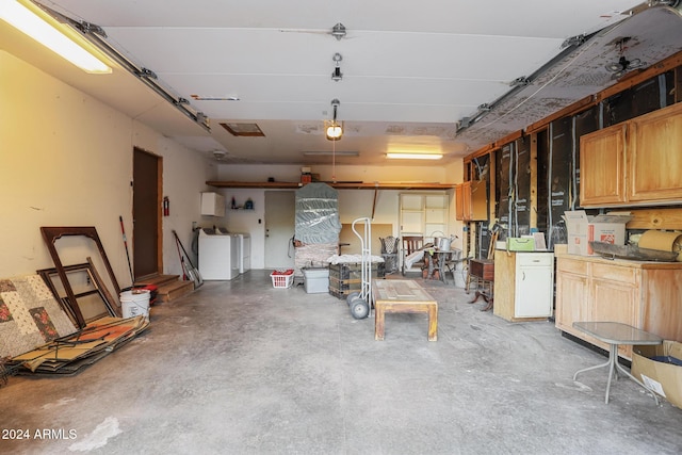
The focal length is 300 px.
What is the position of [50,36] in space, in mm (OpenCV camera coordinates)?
(-2337, -1535, 2420)

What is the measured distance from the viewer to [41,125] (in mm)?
3229

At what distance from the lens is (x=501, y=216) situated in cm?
560

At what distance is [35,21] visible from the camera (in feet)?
7.41

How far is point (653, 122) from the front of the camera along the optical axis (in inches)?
105

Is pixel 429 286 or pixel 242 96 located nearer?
pixel 242 96

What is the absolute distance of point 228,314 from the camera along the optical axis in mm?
4270

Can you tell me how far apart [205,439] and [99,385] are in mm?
1248

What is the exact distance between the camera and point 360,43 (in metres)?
2.44

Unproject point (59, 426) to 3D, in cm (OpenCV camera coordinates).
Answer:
(-177, 125, 189)

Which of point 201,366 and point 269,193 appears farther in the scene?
point 269,193

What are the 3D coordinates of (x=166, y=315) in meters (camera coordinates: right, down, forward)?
(-2.44, 1.24, 4.20)

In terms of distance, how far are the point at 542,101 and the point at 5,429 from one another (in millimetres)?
5703

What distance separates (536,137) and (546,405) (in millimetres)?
3910

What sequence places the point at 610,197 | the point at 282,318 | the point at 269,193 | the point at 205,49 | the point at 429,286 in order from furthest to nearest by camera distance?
1. the point at 269,193
2. the point at 429,286
3. the point at 282,318
4. the point at 610,197
5. the point at 205,49

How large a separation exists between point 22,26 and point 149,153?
314 cm

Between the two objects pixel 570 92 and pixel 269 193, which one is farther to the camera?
pixel 269 193

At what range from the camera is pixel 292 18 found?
2.15 m

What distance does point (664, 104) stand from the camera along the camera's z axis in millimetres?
2842

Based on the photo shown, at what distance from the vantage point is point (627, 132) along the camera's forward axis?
289cm

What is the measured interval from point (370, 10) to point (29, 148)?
3648mm

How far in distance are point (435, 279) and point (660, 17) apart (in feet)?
18.1

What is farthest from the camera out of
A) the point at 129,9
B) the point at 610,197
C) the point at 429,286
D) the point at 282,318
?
the point at 429,286
